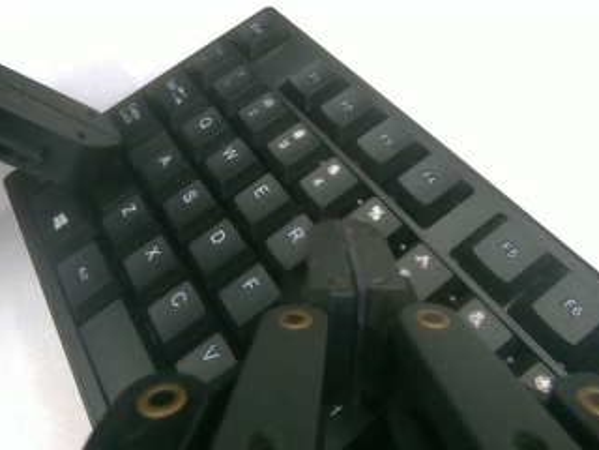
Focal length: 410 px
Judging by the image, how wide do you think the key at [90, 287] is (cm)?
1.4cm
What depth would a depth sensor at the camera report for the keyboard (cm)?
13.1cm
